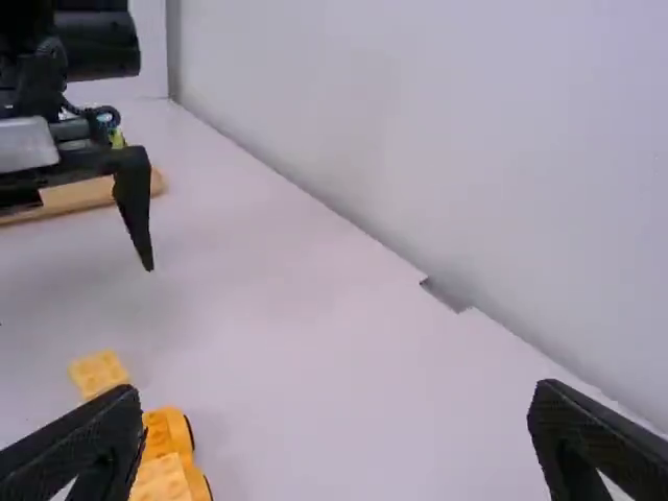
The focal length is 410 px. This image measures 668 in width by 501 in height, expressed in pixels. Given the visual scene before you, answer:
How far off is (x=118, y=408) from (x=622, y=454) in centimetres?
9.3

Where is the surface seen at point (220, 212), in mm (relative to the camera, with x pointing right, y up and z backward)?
(-159, 60, -570)

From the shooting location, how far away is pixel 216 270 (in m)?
0.469

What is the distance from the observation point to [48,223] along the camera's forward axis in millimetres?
473

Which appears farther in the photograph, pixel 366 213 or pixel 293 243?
pixel 366 213

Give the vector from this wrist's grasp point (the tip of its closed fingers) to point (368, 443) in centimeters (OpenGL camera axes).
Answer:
(2.7, -11.9, -23.9)

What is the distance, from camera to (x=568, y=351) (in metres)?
0.472

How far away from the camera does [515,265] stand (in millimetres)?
488

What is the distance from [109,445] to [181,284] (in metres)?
0.377

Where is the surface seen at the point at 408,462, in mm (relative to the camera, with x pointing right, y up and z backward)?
(59, -167, -327)

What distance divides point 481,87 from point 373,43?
165 mm

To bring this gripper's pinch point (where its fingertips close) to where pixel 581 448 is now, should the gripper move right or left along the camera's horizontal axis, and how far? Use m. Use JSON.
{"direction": "right", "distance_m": 0.045}

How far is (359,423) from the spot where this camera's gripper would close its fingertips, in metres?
0.275

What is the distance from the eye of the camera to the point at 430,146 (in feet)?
1.711

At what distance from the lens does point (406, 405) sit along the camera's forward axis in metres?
0.372

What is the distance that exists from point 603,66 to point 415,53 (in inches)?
8.12

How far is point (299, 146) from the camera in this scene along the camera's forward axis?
2.250 feet

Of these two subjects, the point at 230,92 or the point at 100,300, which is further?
the point at 230,92

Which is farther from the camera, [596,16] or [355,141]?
[355,141]

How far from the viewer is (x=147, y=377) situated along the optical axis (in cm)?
34.1

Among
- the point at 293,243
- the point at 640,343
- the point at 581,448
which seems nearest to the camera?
the point at 581,448

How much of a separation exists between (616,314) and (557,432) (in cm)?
42.7

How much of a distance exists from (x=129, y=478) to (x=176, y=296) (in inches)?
13.89

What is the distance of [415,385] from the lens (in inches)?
15.46

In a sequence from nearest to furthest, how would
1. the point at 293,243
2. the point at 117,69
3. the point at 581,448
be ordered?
1. the point at 581,448
2. the point at 117,69
3. the point at 293,243

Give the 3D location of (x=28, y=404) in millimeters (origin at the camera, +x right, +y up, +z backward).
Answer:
(-229, -111, -302)

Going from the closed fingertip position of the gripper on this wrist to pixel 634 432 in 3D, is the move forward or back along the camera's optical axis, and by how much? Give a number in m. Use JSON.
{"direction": "back", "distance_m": 0.029}
